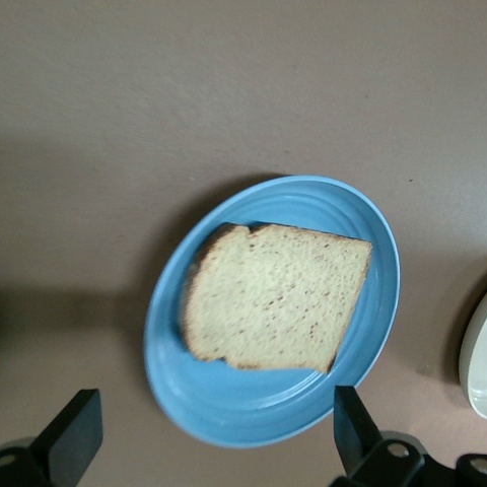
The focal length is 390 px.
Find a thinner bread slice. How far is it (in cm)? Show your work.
Position in the image: (272, 294)
Endpoints: (260, 368), (286, 227)
Size in the image = √((286 - 260)² + (368 - 227)²) = 143 px
Real size ≈ 10.2 cm
Distance = focal length × real size / size in the image = 390 × 10.2 / 143 = 27.8 cm
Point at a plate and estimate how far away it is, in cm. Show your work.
Position in the image: (226, 406)
Endpoints: (165, 412), (377, 208)
Size in the image = √((377 - 165)² + (412 - 208)²) = 294 px
Real size ≈ 19.5 cm
Distance = focal length × real size / size in the image = 390 × 19.5 / 294 = 25.9 cm
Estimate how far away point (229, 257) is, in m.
0.244
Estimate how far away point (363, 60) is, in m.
0.269
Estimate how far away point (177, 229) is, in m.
0.242
